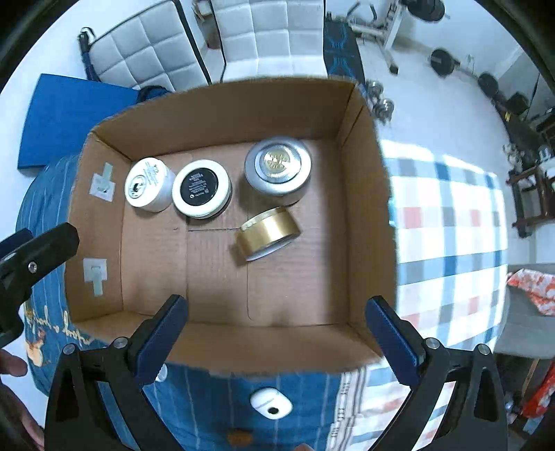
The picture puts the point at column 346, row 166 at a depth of 22.8 cm.
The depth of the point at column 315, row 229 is 24.5 cm.
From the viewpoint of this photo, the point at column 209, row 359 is 14.5 cm away.
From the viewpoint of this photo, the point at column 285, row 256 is 24.4 cm away.
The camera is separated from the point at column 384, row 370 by 22.1 cm.
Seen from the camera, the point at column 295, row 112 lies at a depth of 21.1 cm.
